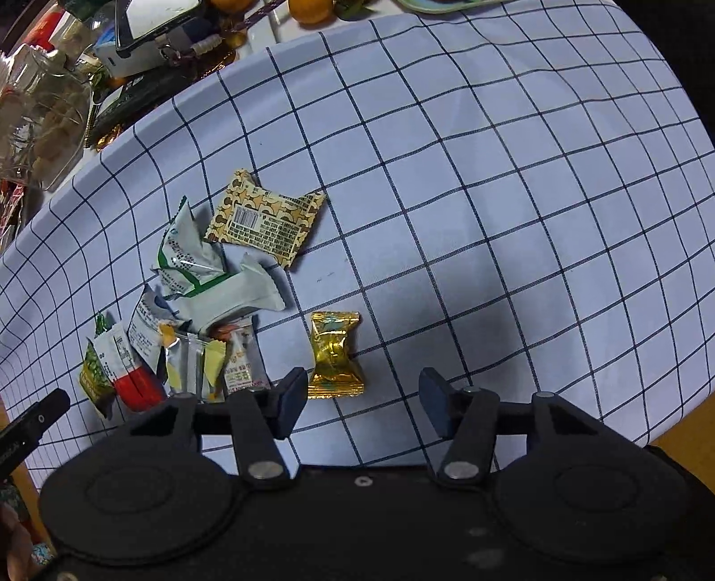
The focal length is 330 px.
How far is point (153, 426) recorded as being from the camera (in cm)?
6.7

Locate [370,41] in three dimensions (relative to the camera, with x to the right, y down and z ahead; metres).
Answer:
(0.004, -0.194, 0.205)

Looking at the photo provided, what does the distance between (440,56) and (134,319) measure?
298 mm

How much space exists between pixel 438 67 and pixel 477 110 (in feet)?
0.15

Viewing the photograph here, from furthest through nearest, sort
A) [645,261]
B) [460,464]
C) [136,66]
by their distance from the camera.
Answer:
[136,66] > [645,261] > [460,464]

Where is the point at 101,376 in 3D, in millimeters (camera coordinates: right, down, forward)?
(-219, 69, 208)

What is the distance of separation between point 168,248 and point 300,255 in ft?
0.29

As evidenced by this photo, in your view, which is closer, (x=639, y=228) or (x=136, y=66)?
(x=639, y=228)

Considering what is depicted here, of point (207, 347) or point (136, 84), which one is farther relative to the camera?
point (136, 84)

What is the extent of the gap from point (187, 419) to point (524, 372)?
18.4cm

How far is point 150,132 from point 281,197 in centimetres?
13.9

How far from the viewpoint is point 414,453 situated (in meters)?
0.19

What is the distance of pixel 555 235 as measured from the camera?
18.6 cm

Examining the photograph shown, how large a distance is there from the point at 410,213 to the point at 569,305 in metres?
0.12

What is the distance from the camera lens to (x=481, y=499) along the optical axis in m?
0.05

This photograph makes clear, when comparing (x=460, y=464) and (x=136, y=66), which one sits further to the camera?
(x=136, y=66)

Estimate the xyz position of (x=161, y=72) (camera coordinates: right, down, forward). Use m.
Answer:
(-0.182, -0.198, 0.210)

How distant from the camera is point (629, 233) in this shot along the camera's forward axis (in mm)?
176

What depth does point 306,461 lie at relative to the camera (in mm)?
203

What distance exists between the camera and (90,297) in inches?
9.48

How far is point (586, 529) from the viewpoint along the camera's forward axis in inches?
1.33

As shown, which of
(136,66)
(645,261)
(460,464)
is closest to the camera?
(460,464)

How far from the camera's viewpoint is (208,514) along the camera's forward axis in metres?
0.04
